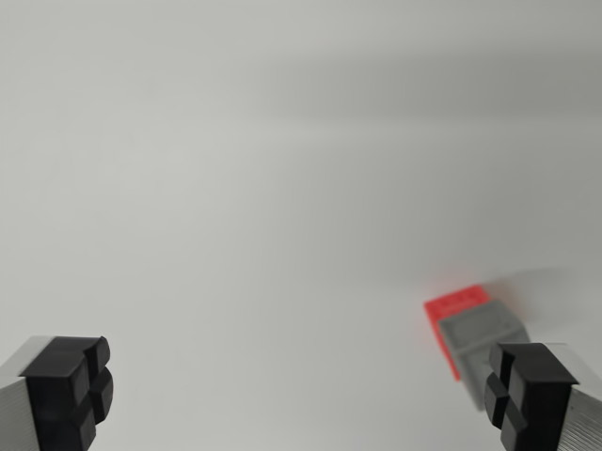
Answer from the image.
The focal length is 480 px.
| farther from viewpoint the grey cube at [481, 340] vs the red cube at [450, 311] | the red cube |
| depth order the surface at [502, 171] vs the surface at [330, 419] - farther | the surface at [330, 419] |
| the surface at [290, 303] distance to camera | 45.7cm |
